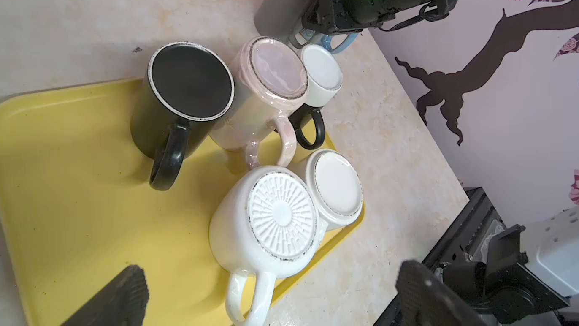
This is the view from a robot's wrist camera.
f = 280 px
Along the tool axis, the plain white mug at pixel (264, 220) sits beyond the tool tip by 4.8 inches.
The axial distance from the jaws to the black mug at pixel (186, 95) is 6.8 inches.
The TCP must translate sideways to align with the black mug at pixel (186, 95), by 2.8 inches left.
